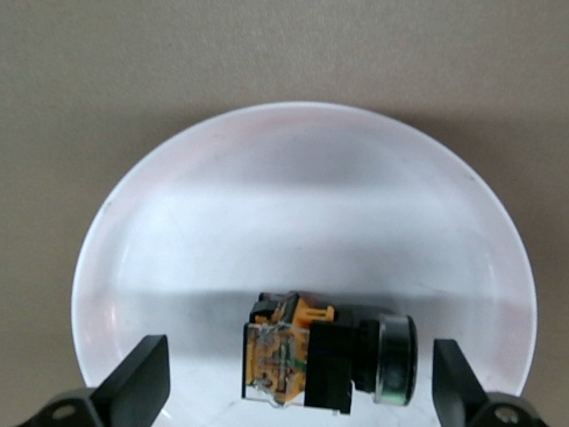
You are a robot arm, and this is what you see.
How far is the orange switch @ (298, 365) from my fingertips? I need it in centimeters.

Roughly 1.3 centimeters.

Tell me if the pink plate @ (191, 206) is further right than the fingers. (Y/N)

N

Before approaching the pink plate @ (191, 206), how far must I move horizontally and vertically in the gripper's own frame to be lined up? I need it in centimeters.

4.7 centimeters left / 4.9 centimeters up.

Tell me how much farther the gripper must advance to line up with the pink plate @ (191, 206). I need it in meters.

Approximately 0.026 meters.

